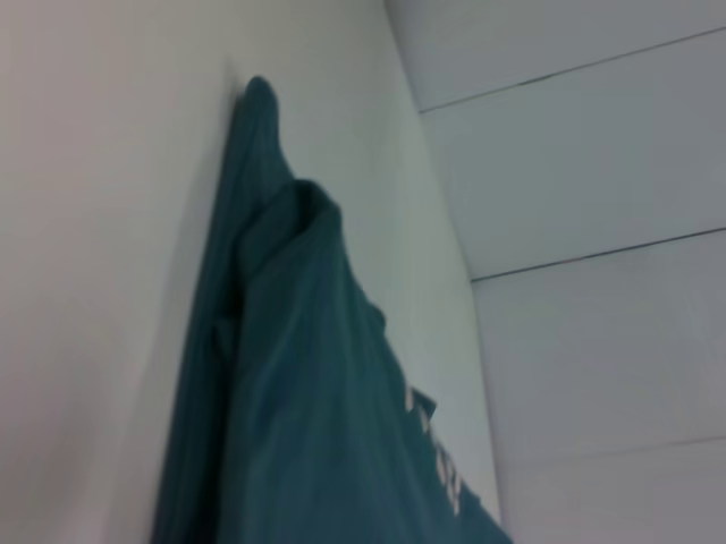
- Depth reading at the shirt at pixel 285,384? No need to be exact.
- About 23cm
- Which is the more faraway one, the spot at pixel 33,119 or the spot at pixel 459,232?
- The spot at pixel 459,232
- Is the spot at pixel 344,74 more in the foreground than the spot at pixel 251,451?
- No
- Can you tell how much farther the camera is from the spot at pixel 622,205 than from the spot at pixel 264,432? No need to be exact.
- About 92cm
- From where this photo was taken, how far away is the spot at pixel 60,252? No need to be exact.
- About 18cm
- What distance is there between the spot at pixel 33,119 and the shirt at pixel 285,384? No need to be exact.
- About 11cm
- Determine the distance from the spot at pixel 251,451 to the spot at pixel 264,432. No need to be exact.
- About 1cm
